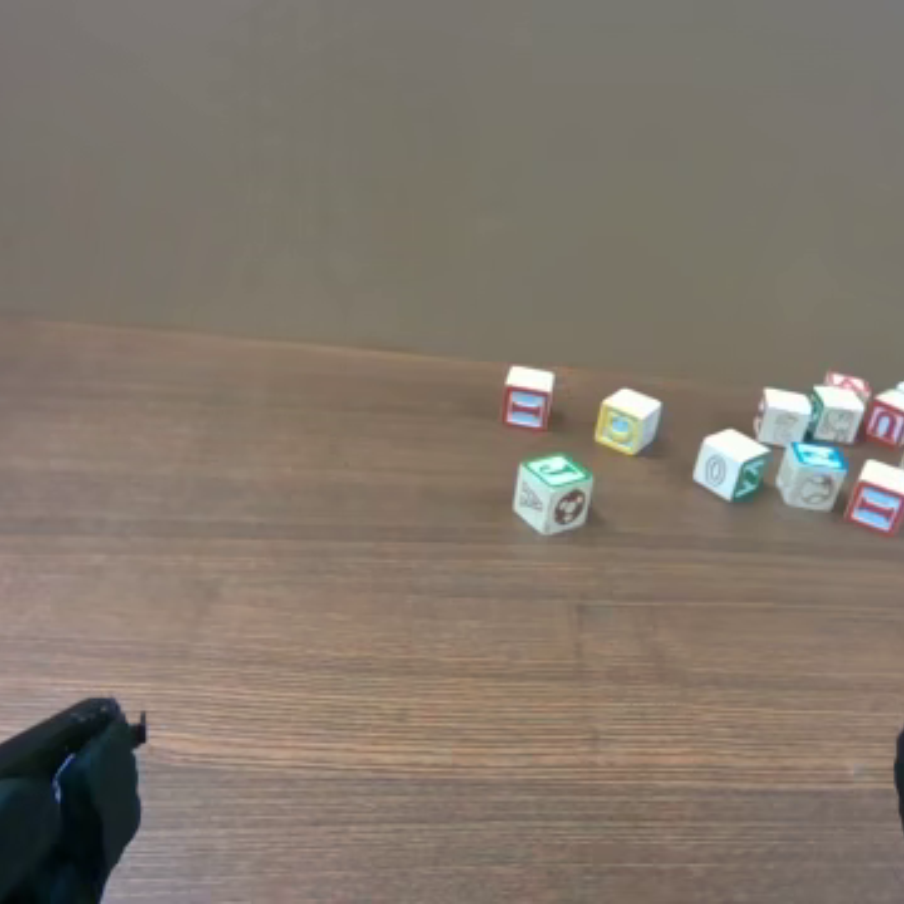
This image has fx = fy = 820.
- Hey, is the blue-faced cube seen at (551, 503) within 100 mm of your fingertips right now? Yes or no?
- no
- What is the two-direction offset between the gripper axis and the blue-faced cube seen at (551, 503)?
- right 9 mm and down 139 mm
